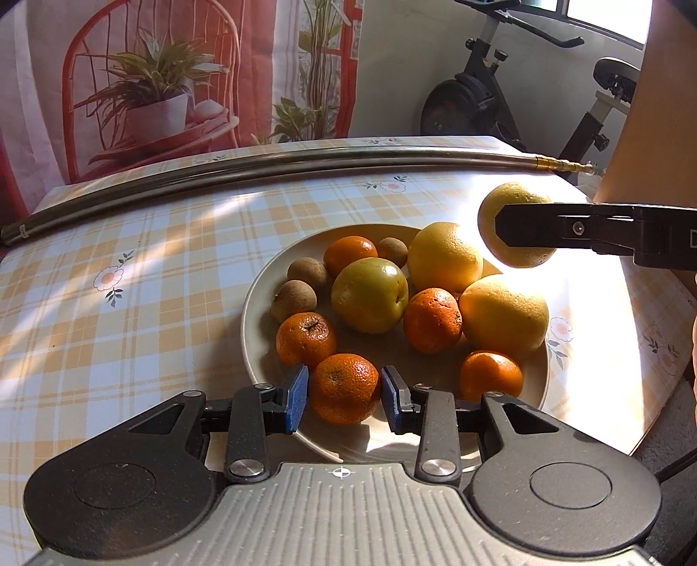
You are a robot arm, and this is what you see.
[INFO] range offset the spot at (208, 218) behind the spot at (411, 285) (centimetres): 7.1
[INFO] the spot at (440, 277) range from camera (centimetres): 20.5
[INFO] distance from camera to the spot at (543, 373) (centimetres): 16.8
[INFO] distance the spot at (411, 285) to the spot at (208, 218) (centimetres): 20.7
[INFO] Euclidean distance the spot at (409, 69) to the spot at (543, 373) (centimetres): 156.3
